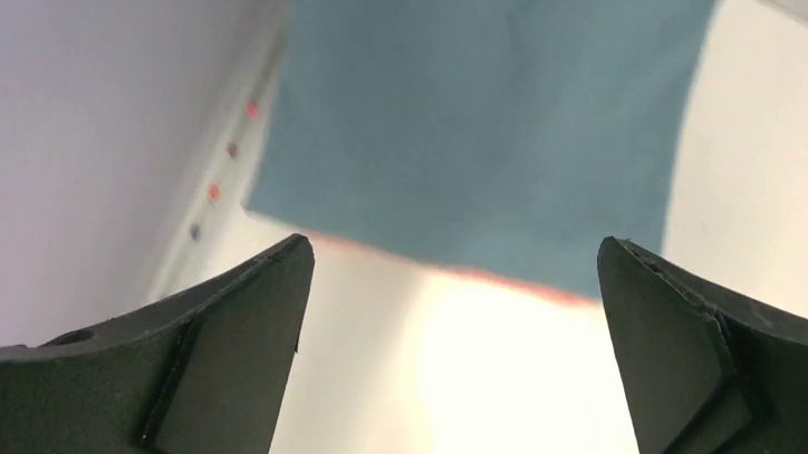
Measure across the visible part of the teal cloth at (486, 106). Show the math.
Actual size ≈ 31.0 cm
Opposite edges: (285, 62), (675, 148)
Size in the image = √((675 − 285)² + (148 − 62)²) = 399 px
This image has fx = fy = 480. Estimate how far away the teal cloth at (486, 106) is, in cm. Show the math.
Depth = focal length × actual size / size in the image = 480 × 31.0 / 399 = 37.3 cm
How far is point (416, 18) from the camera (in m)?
0.361
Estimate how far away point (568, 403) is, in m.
0.381
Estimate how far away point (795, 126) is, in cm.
37.6
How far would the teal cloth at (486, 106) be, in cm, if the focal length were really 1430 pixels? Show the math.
Depth = focal length × actual size / size in the image = 1430 × 31.0 / 399 = 111.1 cm
